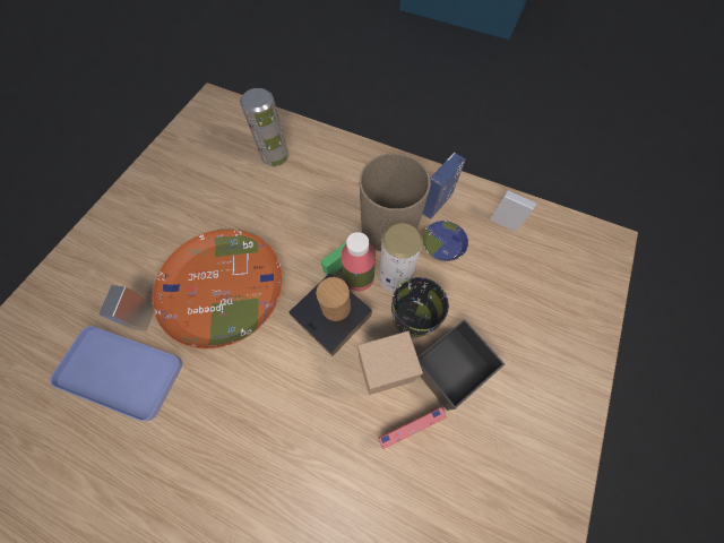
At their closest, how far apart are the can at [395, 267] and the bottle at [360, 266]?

roughly 0.7 cm

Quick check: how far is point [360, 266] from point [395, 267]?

roughly 4.9 cm

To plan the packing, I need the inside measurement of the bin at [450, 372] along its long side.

roughly 8.8 cm

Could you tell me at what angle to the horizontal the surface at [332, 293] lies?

roughly 0 deg

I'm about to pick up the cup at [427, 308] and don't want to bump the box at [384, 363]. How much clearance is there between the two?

roughly 0.8 cm

